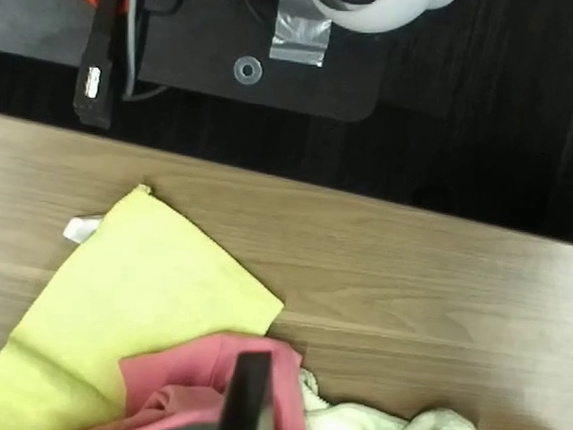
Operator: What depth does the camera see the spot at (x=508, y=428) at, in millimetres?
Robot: Roughly 667 millimetres from the viewpoint.
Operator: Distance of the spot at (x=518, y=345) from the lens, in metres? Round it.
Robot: Depth: 0.66 metres.
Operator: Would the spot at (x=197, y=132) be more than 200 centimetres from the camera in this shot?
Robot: no
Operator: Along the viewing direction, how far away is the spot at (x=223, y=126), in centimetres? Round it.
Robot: It's about 128 centimetres away.
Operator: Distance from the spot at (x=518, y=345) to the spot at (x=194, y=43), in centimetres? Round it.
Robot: 38 centimetres or so.
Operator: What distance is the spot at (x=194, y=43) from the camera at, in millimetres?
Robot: Looks like 525 millimetres.
